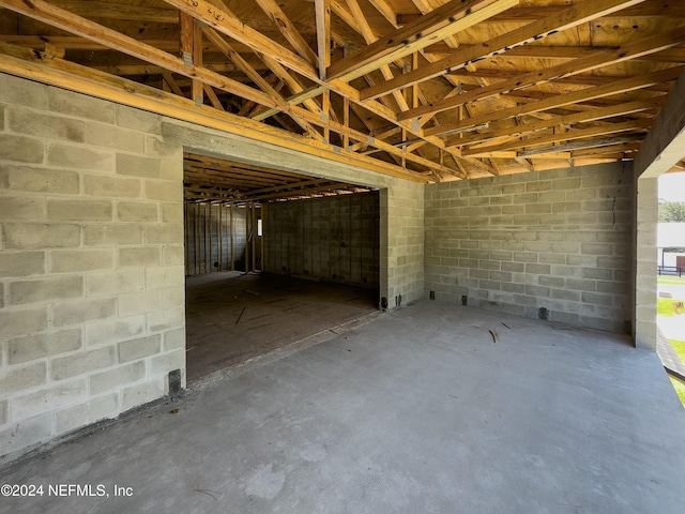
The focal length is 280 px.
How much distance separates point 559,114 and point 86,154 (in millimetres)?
4629

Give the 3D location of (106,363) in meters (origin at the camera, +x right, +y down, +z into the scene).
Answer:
(-1.81, 0.82, 2.19)

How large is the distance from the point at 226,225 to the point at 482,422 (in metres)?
10.8

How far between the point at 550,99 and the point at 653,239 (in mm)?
2478

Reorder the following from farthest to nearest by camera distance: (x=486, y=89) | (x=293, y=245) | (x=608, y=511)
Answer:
(x=293, y=245) → (x=486, y=89) → (x=608, y=511)

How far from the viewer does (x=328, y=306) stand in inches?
226

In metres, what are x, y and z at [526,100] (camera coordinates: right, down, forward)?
(1.95, -1.67, 3.02)

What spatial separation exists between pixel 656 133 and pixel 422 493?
3721mm

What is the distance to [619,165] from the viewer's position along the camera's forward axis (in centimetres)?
410

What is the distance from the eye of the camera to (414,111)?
2.68 meters

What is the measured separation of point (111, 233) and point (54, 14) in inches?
52.6

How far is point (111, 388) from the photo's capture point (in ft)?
7.26

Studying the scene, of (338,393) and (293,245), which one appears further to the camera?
(293,245)

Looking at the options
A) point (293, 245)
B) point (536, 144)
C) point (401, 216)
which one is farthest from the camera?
point (293, 245)

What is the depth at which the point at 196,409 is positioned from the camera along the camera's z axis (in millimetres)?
2355

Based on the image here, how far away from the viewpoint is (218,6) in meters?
1.70

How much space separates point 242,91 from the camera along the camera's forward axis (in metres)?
2.27

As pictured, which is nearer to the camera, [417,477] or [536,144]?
[417,477]

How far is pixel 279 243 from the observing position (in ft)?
33.2

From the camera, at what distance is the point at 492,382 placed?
2.76 meters

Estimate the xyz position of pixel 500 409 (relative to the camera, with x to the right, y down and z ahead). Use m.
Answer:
(1.30, 1.25, 2.34)

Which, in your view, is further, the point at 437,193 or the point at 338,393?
the point at 437,193

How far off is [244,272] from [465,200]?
7.92 m
